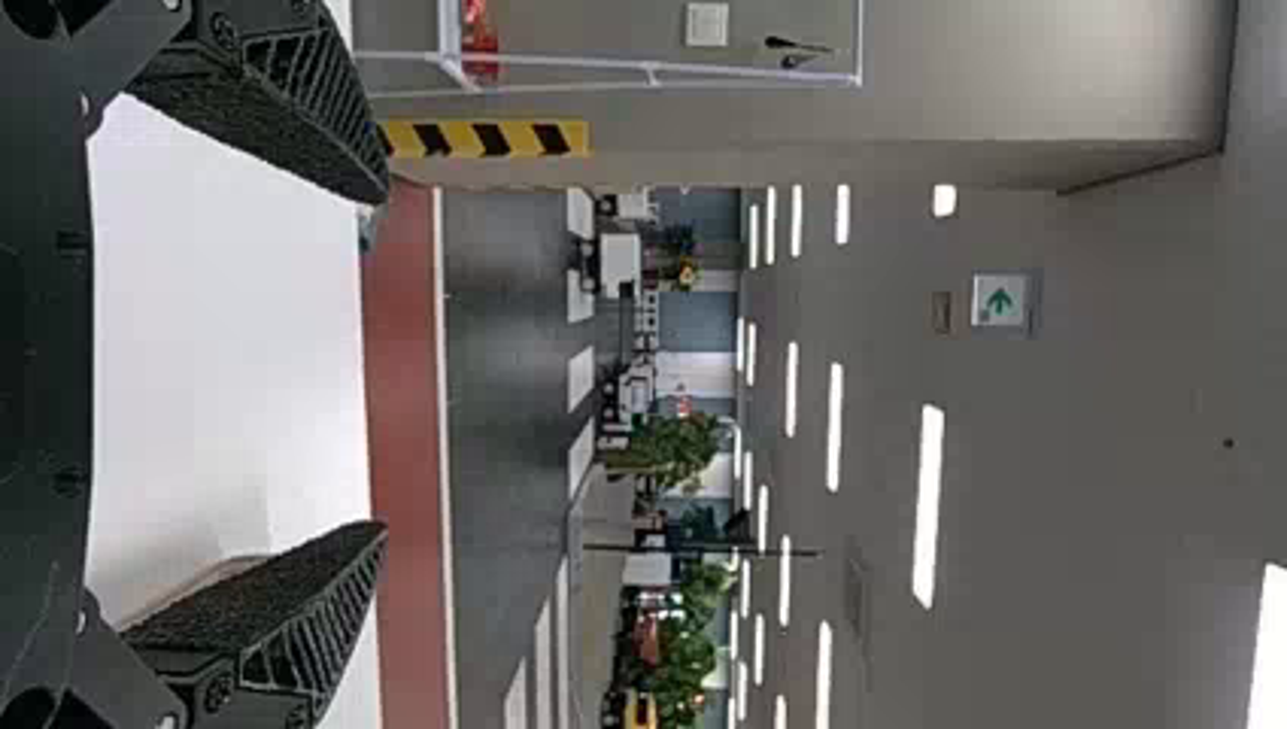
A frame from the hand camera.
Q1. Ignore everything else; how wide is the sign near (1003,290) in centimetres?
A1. About 26 centimeters

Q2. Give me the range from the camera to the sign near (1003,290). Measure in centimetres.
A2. About 290 centimeters

